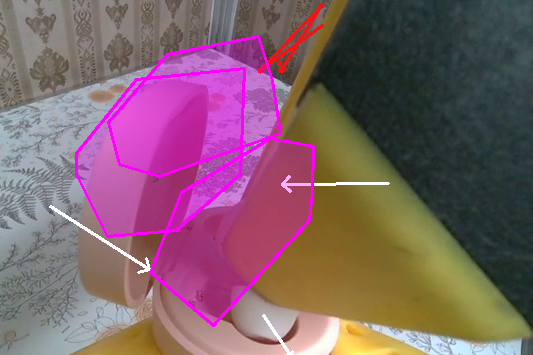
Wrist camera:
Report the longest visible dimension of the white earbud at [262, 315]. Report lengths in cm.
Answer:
1.2 centimetres
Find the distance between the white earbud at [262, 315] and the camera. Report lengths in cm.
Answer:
6.4 centimetres
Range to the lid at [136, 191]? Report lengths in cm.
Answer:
5.4 centimetres
